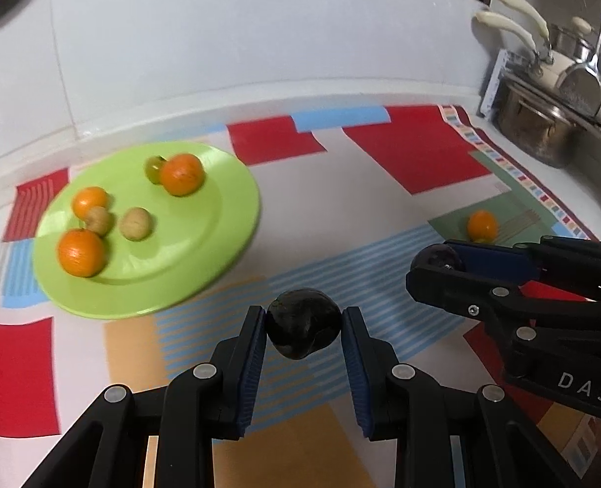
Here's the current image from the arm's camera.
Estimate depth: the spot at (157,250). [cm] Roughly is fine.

It's roughly 22 cm from the lens.

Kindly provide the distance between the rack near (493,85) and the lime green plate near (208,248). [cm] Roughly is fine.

60 cm or so.

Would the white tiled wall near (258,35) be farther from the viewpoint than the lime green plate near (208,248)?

yes

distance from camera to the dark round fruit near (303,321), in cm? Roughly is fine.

Maybe 11 cm.

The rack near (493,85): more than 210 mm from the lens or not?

yes

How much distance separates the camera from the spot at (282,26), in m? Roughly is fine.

Roughly 0.29 m.

